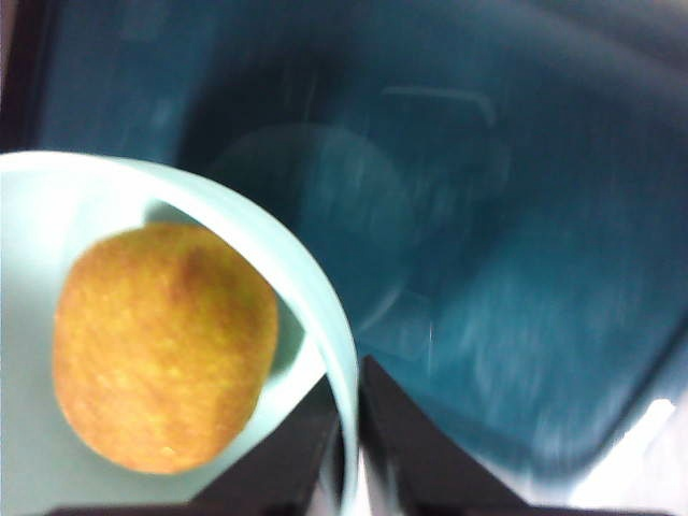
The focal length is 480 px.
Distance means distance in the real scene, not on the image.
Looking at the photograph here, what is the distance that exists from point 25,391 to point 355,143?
0.421 feet

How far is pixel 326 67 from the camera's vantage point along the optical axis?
0.537 feet

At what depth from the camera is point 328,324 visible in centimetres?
9.6

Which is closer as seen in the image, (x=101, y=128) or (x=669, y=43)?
(x=669, y=43)

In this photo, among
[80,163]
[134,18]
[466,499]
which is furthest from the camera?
[134,18]

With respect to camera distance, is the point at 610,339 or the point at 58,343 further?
the point at 610,339

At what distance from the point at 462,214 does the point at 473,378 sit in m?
0.063

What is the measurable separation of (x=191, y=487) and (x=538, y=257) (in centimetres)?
13.5

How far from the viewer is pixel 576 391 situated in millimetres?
179

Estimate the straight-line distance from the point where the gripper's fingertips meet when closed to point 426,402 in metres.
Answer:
0.077

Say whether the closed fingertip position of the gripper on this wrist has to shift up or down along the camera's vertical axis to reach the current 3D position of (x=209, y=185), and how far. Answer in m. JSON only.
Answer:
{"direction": "up", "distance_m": 0.046}

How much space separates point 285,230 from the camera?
0.420 ft

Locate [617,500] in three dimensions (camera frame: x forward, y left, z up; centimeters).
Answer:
(19.1, -10.4, -9.6)

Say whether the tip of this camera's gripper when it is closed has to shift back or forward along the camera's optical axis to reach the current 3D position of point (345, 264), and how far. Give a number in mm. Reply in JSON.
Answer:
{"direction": "forward", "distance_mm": 57}

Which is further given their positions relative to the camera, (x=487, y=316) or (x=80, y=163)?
(x=487, y=316)

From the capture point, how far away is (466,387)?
185 millimetres

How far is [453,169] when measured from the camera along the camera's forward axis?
0.166 metres

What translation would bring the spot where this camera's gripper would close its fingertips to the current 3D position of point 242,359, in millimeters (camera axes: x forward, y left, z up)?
(2, 29, 3)

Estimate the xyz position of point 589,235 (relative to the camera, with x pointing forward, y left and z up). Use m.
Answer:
(0.165, -0.080, 0.007)

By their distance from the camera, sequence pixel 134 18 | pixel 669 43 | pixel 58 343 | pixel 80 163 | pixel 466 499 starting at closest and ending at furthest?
pixel 466 499 → pixel 80 163 → pixel 58 343 → pixel 669 43 → pixel 134 18

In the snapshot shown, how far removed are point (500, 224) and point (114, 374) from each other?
12.6 centimetres

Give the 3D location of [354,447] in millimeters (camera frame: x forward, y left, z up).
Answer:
(98, 0, -39)

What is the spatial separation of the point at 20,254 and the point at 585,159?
0.561 feet

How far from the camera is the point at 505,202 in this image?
166 millimetres

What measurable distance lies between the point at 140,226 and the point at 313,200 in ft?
0.200

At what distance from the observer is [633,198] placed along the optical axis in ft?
0.523

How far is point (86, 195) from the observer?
0.421ft
